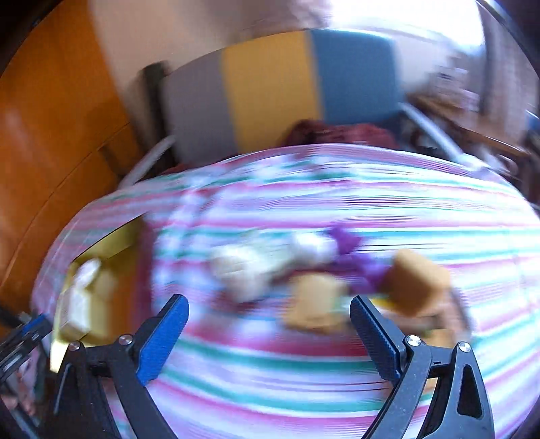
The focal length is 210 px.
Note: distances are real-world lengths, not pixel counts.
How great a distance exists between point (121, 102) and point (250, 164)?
4.543 ft

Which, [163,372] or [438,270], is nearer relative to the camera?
[438,270]

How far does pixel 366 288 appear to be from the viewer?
0.665ft

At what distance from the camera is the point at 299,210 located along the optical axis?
33.4 centimetres

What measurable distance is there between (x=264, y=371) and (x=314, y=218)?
0.228 meters

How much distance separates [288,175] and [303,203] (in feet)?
0.287

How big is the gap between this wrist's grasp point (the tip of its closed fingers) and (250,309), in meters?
0.126

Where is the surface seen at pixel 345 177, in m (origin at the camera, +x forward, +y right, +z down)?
(0.356, 0.142, -0.109)

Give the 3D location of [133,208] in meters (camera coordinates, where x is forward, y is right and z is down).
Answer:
(0.477, -0.368, -0.077)

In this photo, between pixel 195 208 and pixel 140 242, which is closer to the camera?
pixel 140 242

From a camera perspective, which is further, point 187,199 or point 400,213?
point 187,199

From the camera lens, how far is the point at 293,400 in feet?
0.531

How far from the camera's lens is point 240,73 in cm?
67.8

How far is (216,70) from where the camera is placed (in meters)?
0.682

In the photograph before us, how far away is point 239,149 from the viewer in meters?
0.912

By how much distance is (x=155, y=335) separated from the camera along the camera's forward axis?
72mm

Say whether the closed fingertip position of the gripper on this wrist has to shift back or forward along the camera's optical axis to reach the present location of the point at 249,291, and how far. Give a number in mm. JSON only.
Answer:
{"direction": "forward", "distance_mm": 99}

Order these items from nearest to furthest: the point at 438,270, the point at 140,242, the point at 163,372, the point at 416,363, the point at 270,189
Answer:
the point at 416,363 → the point at 438,270 → the point at 163,372 → the point at 140,242 → the point at 270,189

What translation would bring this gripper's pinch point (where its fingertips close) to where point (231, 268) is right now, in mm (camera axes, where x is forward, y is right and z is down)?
(77, -39, -4)

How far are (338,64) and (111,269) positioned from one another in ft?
3.261

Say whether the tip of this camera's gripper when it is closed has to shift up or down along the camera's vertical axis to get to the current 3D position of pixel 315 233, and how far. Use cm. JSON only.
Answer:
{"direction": "up", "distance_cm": 4.1}

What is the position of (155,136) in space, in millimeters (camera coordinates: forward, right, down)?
(995, -670, -592)

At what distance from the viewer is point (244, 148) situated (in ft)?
2.970

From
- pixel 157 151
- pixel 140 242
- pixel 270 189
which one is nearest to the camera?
pixel 140 242

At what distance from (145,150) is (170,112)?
60.6cm

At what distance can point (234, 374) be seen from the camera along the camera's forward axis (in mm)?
190

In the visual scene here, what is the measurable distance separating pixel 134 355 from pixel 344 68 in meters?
0.952
